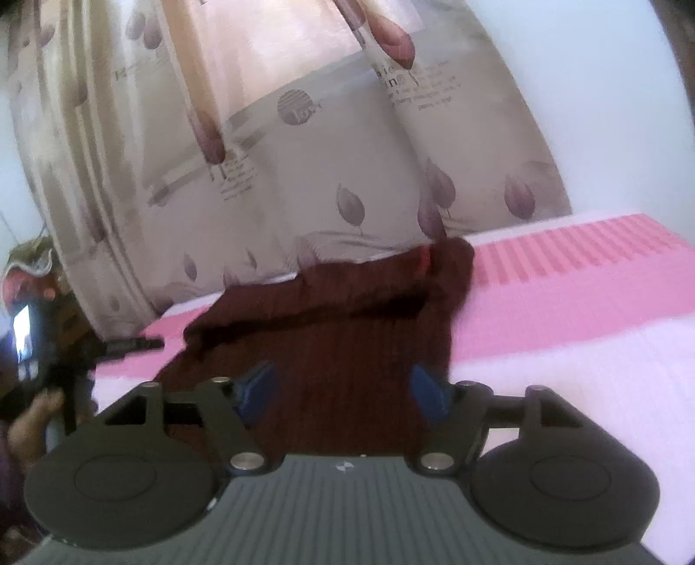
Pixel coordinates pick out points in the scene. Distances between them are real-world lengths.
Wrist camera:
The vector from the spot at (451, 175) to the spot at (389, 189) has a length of thirteen centimetres.
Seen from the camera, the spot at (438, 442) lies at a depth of six centimetres.
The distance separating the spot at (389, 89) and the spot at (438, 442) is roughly fifty-three centimetres.
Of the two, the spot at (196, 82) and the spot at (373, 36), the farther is the spot at (196, 82).
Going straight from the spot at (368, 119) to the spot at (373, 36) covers sixteen centimetres.
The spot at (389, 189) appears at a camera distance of fifty-eight centimetres.
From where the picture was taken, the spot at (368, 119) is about fifty-three centimetres away.
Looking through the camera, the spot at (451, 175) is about fifty centimetres away.
